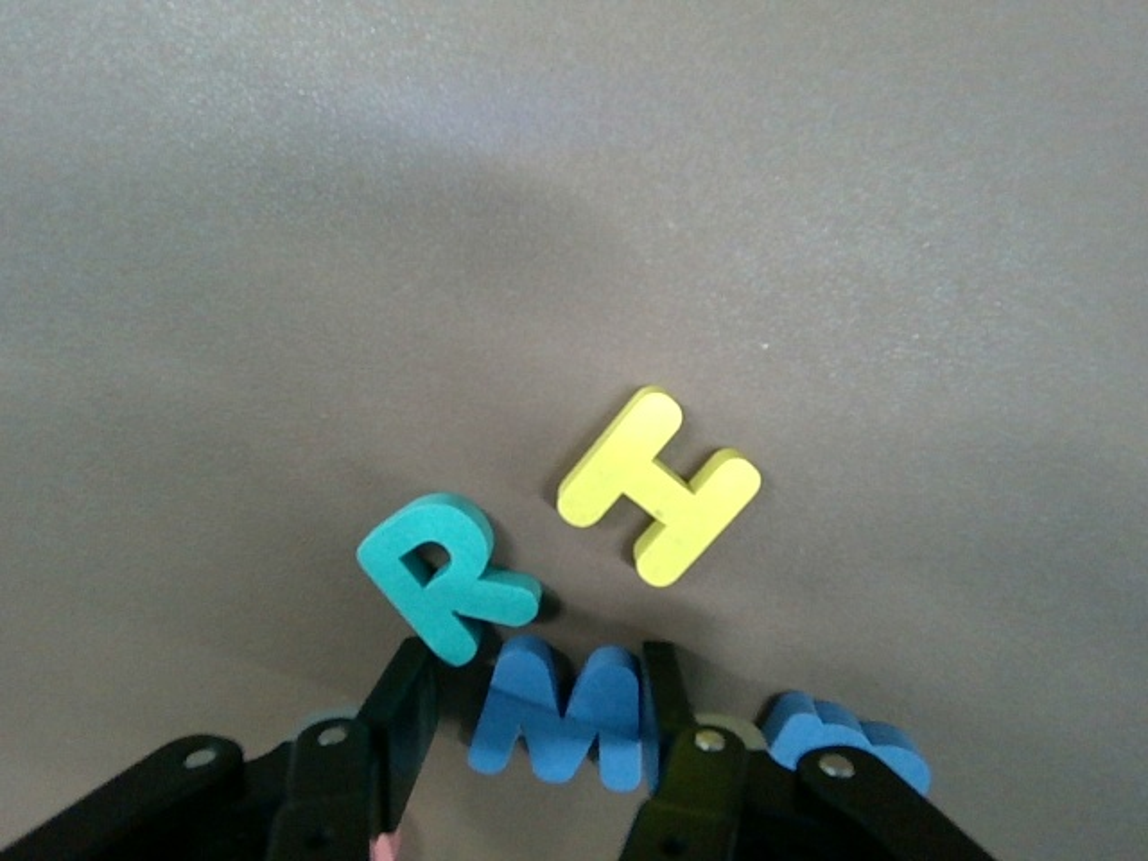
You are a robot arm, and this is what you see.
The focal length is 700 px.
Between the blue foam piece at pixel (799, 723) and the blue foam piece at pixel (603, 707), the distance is 42 mm.
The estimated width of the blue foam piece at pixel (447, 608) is 24 mm.
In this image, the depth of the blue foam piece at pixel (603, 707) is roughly 145 mm.
